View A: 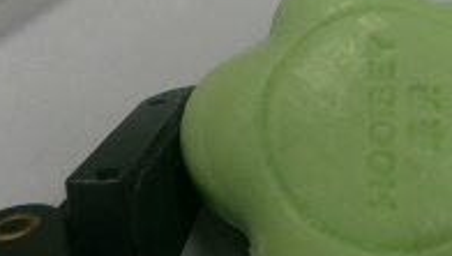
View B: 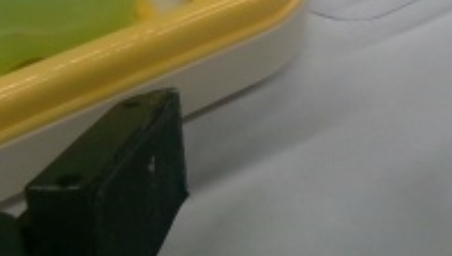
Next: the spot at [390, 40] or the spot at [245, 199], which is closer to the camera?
the spot at [245, 199]
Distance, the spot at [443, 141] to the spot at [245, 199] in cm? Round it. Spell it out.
seven centimetres
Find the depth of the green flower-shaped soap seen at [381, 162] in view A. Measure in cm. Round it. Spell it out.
seven centimetres
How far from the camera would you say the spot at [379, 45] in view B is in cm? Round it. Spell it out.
nineteen centimetres
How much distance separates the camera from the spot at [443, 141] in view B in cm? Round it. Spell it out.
seventeen centimetres
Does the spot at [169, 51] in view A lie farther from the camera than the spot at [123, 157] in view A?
yes
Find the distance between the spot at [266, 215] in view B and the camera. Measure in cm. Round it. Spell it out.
sixteen centimetres
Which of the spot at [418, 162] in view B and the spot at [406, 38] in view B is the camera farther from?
the spot at [406, 38] in view B
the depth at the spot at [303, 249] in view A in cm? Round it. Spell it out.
seven centimetres
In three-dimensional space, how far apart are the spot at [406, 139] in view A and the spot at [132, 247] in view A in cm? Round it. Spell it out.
four centimetres
